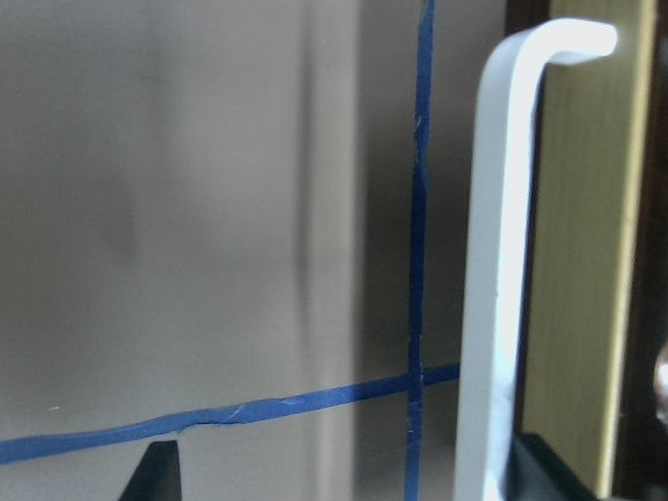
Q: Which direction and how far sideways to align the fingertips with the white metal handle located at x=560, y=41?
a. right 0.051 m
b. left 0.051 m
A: a. right 0.051 m
